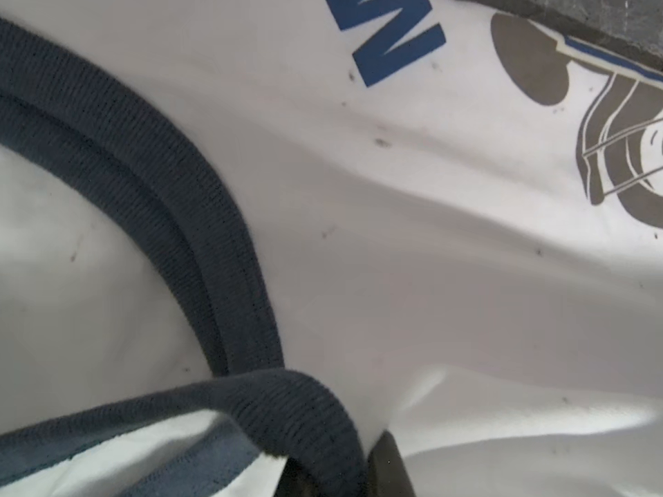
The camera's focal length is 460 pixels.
Would you say the point at (x=478, y=196) sits under 30cm away from the camera?
Yes.
Would you say the point at (x=264, y=198) sits under 30cm away from the camera?
Yes.
Would you say the point at (x=458, y=194) sits under 9cm away from the camera?
No.
Would you say the point at (x=594, y=26) sits under 20cm away from the camera?
Yes.
Would you say the point at (x=245, y=280) sits under 7.4cm away from the camera?
No.
Would you say the point at (x=415, y=117) sits under 10cm away from the camera?
No.
What's the range from the camera to the point at (x=614, y=59), in cm? Tell me briefly.
Roughly 16.0cm from the viewpoint.
